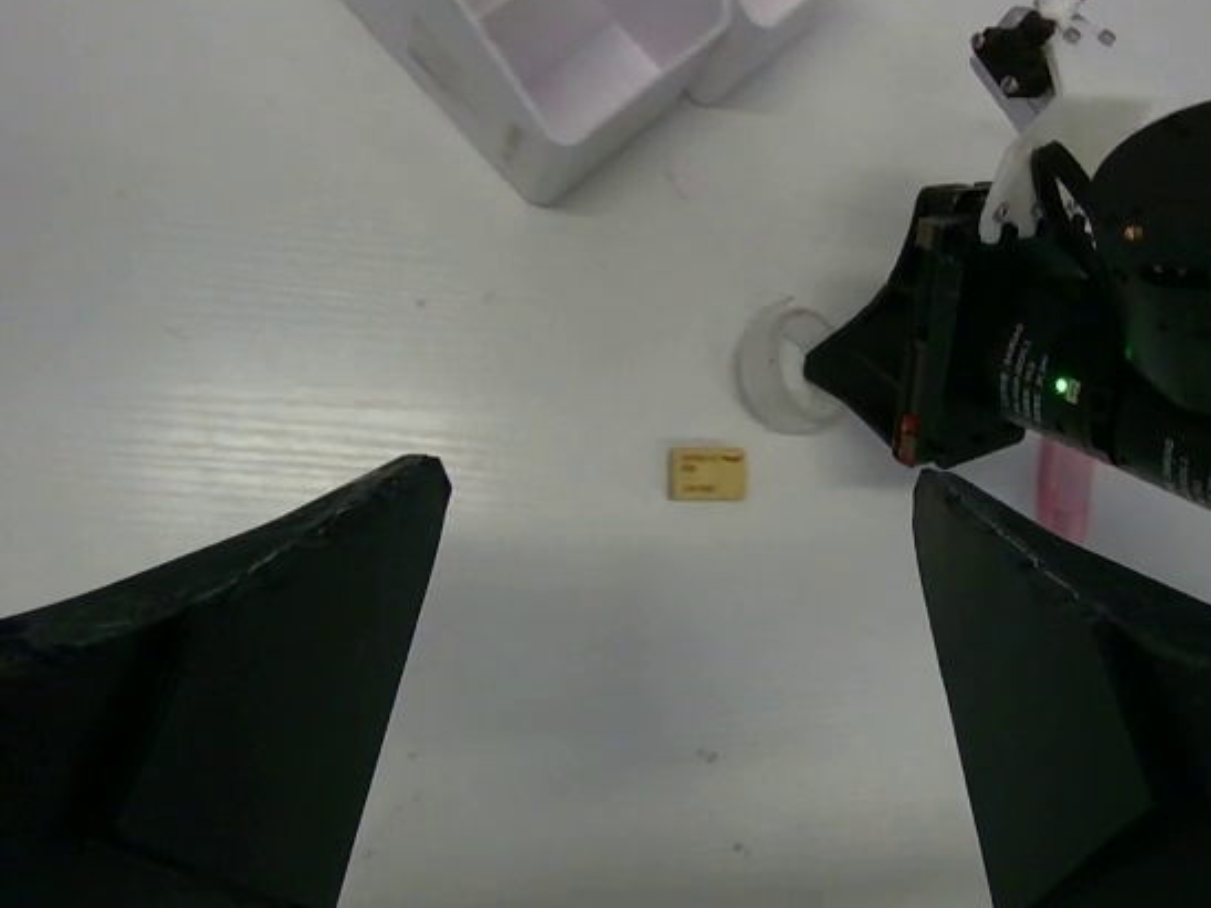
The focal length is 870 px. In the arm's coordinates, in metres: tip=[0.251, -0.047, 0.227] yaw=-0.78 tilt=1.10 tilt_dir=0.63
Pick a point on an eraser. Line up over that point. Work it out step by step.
Eraser: at (709, 477)
Spot straight below the gripper: (528, 523)
Offset right in the picture ≈ 0.074 m
Offset up in the picture ≈ 0.021 m
Picture right, in the arm's axes = (cos(yaw), sin(yaw)) = (cos(-0.78), sin(-0.78)) = (0.711, -0.703)
Picture up, in the arm's axes = (-sin(yaw), cos(yaw)) = (0.703, 0.711)
Move = offset right × picture right + offset up × picture up = 0.074 × (0.711, -0.703) + 0.021 × (0.703, 0.711) = (0.067, -0.037) m
Target = tip + move = (0.251, -0.047) + (0.067, -0.037) = (0.318, -0.084) m
Length of the move = √(0.067² + (-0.037)²) = 0.077 m
Lined up to begin with (within 0.02 m)? 0.077 ≥ 0.02, so no
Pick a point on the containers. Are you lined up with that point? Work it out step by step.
Containers: at (512, 136)
Spot straight below the gripper: (528, 523)
Offset right in the picture ≈ -0.019 m
Offset up in the picture ≈ 0.142 m
Picture right, in the arm's axes = (cos(yaw), sin(yaw)) = (cos(-0.78), sin(-0.78)) = (0.711, -0.703)
Picture up, in the arm's axes = (-sin(yaw), cos(yaw)) = (0.703, 0.711)
Move = offset right × picture right + offset up × picture up = -0.019 × (0.711, -0.703) + 0.142 × (0.703, 0.711) = (0.086, 0.114) m
Target = tip + move = (0.251, -0.047) + (0.086, 0.114) = (0.337, 0.067) m
Length of the move = √(0.086² + 0.114²) = 0.143 m
Lined up (within 0.02 m)? 0.143 ≥ 0.02, so no
